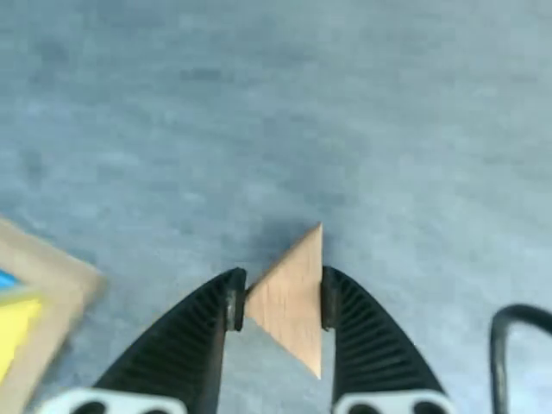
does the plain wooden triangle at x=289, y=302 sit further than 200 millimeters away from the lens Nope.
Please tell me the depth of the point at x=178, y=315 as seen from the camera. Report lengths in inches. 3.7 inches.
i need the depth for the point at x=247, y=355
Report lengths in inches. 5.8 inches.
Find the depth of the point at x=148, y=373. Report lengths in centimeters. 7.8 centimeters.
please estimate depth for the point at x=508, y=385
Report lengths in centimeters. 14.4 centimeters.
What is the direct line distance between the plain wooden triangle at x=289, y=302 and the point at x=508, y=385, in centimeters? 9.4 centimeters.
